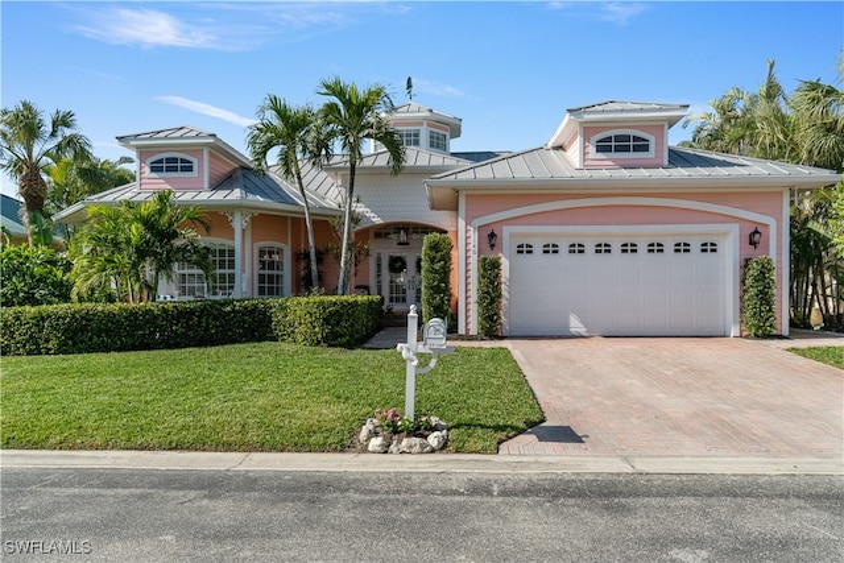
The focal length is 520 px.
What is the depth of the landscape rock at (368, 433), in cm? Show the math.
Opposite edges: (372, 418), (363, 445)
Real span ≈ 30.9 cm
Span in the image = √((372 - 363)² + (445 - 418)²) = 28 px
Distance from the camera = focal length × real span / span in the image = 520 × 30.9 / 28 = 573.9 cm
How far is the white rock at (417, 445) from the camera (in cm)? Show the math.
Opposite edges: (399, 447), (432, 447)
Real span ≈ 34.2 cm
Span in the image = 432 - 399 = 33 px
Distance from the camera = focal length × real span / span in the image = 520 × 34.2 / 33 = 538.9 cm
